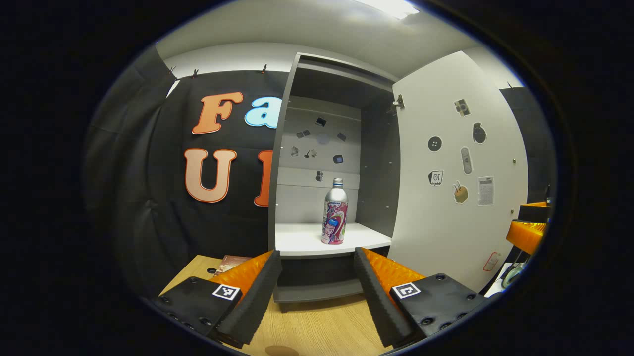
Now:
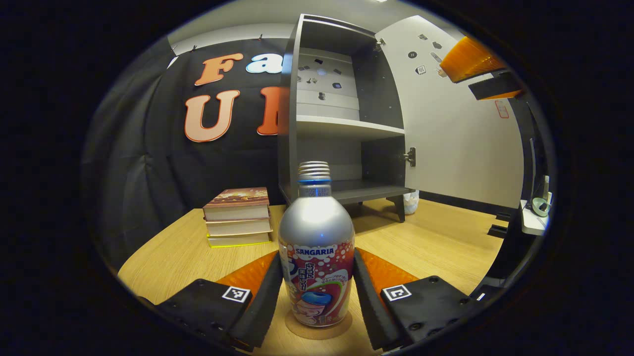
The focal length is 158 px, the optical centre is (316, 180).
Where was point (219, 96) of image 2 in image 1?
[216, 154]
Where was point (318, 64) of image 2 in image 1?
[321, 125]
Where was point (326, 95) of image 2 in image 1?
[324, 175]
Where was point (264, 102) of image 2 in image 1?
[262, 169]
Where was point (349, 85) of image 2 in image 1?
[353, 156]
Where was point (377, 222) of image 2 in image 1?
[349, 301]
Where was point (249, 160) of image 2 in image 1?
[247, 226]
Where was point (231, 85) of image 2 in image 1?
[228, 141]
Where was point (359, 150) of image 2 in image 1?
hidden
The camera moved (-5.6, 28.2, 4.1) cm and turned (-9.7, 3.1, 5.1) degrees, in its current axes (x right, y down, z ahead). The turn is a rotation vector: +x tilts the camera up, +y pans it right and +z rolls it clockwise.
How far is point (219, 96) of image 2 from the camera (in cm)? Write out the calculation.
Same point in image 1: (216, 154)
Lens distortion: too large to triangulate
Depth by eye ~ 60.2 cm
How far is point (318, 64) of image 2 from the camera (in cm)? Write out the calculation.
Same point in image 1: (321, 125)
Lens distortion: too large to triangulate
Depth by eye ~ 56.9 cm
